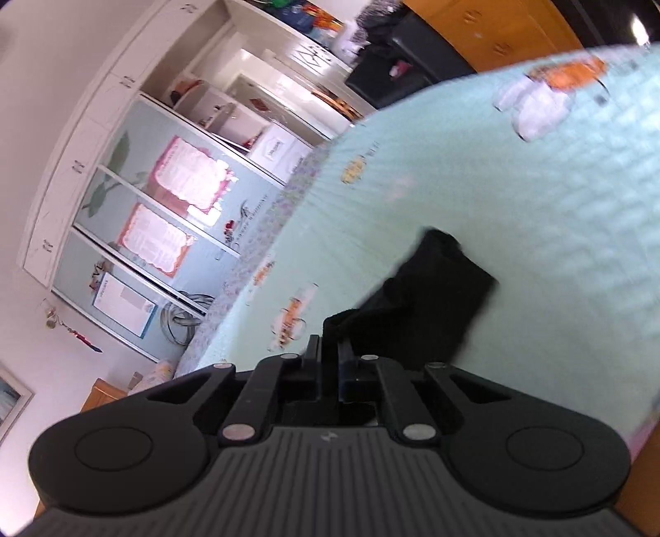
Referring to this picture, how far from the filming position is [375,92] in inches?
60.60

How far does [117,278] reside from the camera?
2.39 m

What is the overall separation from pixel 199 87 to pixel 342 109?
2.64 metres

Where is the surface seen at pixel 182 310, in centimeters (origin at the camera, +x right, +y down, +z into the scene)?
(-139.1, 39.0, 263.1)

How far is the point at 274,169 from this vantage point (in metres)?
2.50

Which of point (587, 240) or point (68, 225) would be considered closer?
point (587, 240)

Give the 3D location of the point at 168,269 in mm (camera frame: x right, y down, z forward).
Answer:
(-1474, 4, 2519)

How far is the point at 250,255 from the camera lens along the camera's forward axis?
1.34 meters

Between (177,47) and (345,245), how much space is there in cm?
293.5

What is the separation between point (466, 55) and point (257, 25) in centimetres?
229.1

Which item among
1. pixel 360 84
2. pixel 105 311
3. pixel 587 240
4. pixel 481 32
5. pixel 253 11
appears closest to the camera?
pixel 587 240

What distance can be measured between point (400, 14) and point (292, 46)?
1672 millimetres

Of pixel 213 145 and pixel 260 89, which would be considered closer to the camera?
pixel 213 145

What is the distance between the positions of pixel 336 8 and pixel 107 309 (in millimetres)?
3364

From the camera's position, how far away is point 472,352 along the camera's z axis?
173 millimetres

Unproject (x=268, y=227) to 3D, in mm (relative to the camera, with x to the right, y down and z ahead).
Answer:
(-277, -183, 1343)

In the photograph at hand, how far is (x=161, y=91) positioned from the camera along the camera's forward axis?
2.26 meters

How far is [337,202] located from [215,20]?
309.3 centimetres

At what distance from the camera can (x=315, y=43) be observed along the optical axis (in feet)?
6.93

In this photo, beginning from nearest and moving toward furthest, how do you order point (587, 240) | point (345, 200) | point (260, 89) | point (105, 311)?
point (587, 240), point (345, 200), point (105, 311), point (260, 89)

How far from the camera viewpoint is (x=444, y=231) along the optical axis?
10.35 inches

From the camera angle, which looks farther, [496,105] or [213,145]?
[213,145]

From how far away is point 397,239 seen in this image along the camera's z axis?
1.067 feet
